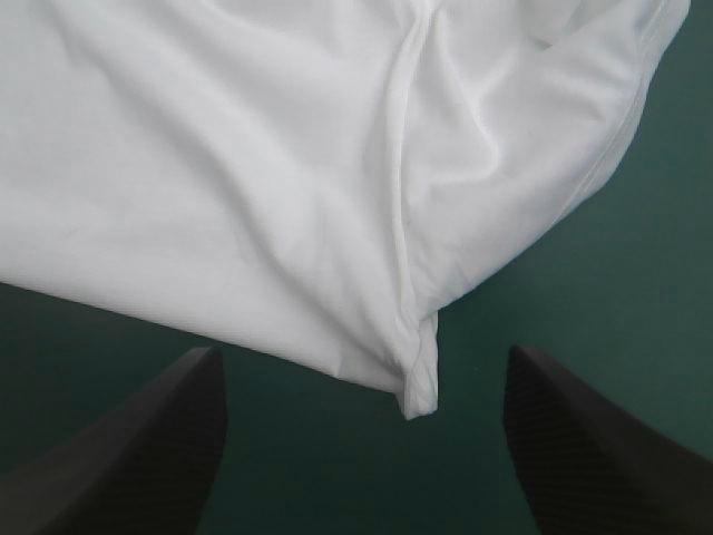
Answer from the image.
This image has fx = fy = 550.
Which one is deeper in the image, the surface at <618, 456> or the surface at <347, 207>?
The surface at <347, 207>.

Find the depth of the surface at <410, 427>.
27.5 centimetres.

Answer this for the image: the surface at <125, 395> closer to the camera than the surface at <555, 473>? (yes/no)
No.

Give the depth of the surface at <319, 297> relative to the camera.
28.2 centimetres.

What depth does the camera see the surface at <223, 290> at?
29.0 centimetres.

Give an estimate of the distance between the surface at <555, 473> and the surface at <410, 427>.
18.6 centimetres.

